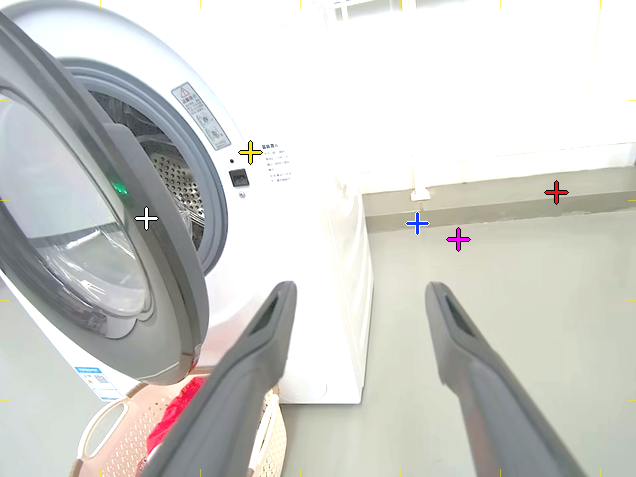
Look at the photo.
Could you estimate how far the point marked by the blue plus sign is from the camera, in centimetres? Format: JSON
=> {"estimate_cm": 131.2}
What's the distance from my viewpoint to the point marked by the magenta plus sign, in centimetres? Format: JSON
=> {"estimate_cm": 118.3}
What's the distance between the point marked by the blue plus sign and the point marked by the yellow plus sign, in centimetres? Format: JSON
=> {"estimate_cm": 100.3}
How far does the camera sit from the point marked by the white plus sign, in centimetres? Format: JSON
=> {"estimate_cm": 28.8}
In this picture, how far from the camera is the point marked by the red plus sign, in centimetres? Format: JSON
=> {"estimate_cm": 118.4}
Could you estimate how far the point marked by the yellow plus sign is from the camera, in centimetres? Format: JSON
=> {"estimate_cm": 44.0}
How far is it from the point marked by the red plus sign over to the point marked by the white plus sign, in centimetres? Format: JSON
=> {"estimate_cm": 140.3}
